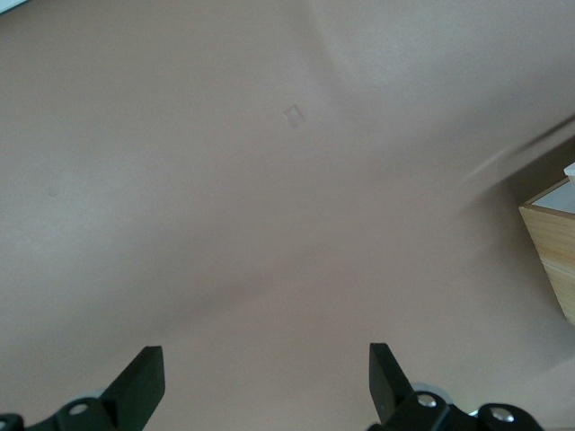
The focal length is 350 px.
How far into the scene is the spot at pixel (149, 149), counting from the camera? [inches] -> 20.1 inches.
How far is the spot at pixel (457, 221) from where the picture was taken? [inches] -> 22.6 inches.
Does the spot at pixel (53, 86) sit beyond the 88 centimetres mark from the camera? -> No.
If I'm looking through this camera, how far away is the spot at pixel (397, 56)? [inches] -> 20.1 inches.
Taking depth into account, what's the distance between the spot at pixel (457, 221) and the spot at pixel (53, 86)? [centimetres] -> 64.3 centimetres.
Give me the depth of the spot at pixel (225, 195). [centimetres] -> 53.3 centimetres.
